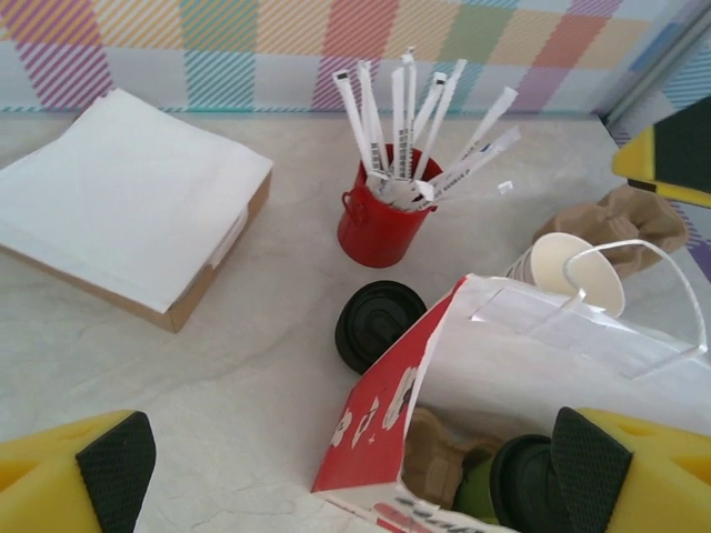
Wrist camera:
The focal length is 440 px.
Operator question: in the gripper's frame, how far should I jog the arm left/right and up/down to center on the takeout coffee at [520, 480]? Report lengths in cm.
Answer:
12.4 centimeters to the right, then 20.4 centimeters down
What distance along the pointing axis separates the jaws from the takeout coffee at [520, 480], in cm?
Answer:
~14.6 centimeters
